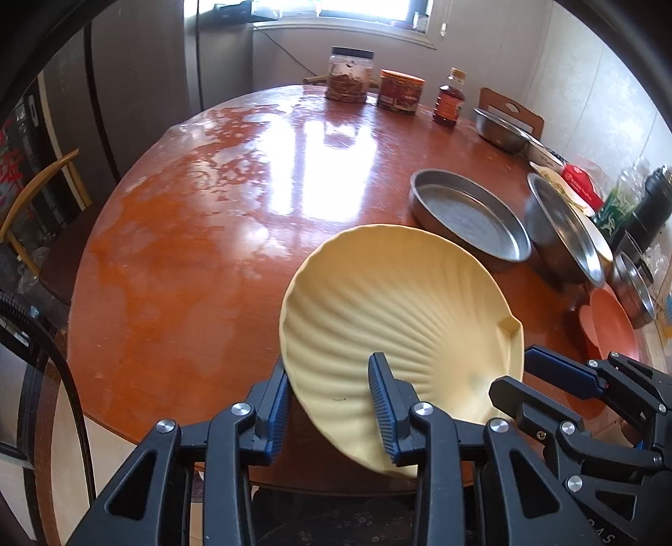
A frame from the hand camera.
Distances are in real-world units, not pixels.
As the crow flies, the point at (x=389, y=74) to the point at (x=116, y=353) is 63.5 cm.
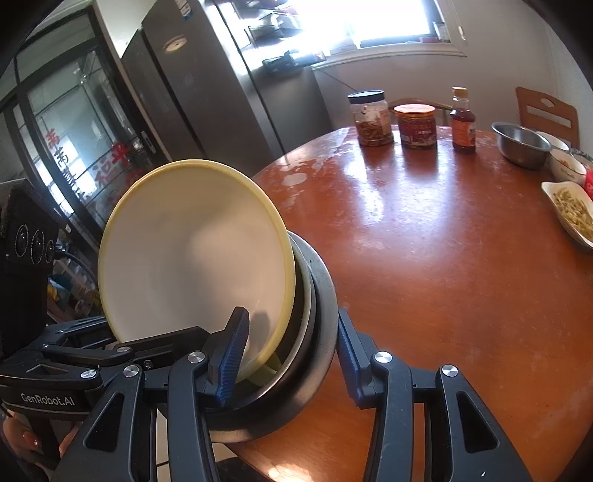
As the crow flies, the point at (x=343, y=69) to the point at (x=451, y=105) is 66.1 cm.
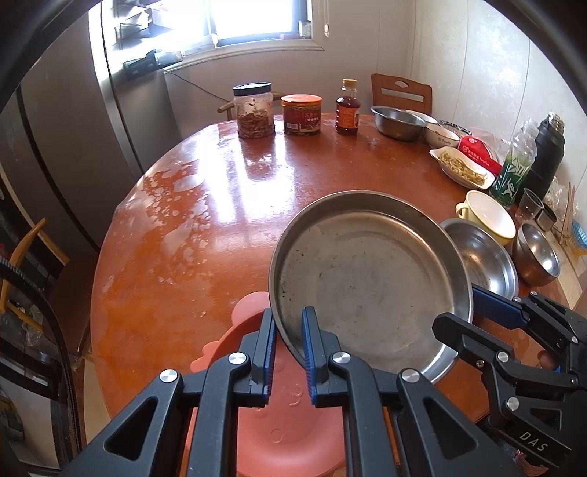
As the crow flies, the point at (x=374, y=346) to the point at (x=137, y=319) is 25.6 cm.
